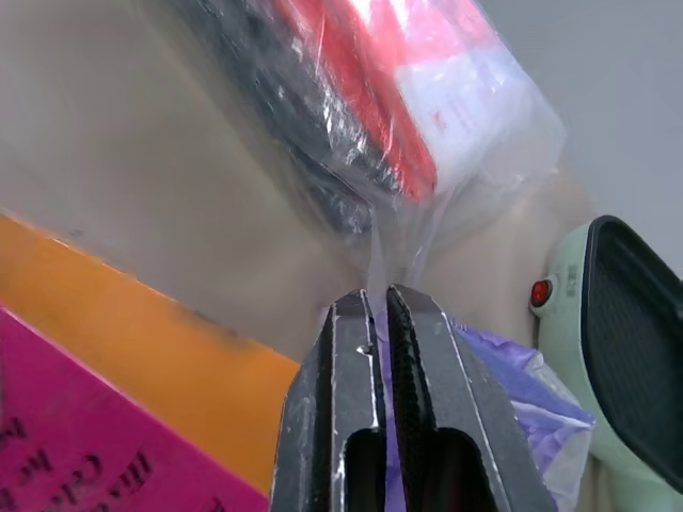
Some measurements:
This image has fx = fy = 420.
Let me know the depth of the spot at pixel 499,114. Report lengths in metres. 0.224 m
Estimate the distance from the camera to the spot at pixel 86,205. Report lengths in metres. 0.153 m
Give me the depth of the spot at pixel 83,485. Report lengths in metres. 0.096 m
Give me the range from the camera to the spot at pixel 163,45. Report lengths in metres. 0.197 m
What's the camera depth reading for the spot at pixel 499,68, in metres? 0.231 m
